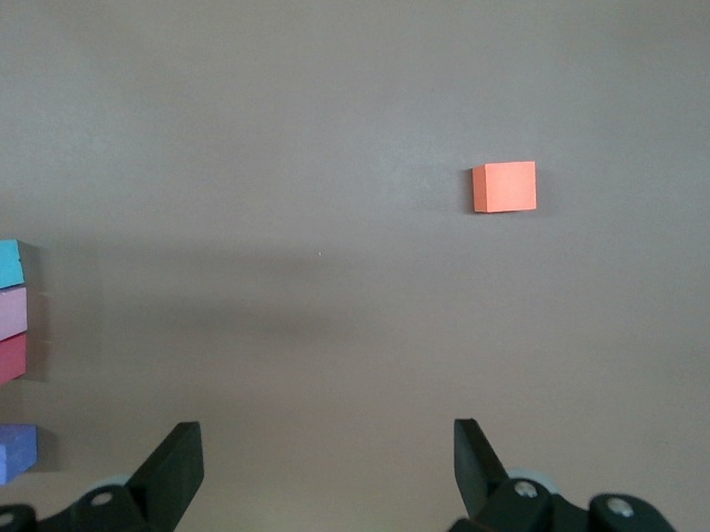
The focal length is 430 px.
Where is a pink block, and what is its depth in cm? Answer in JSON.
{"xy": [13, 298], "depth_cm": 57.9}
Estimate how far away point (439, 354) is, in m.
0.617
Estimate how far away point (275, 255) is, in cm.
59.6
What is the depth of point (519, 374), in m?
0.621
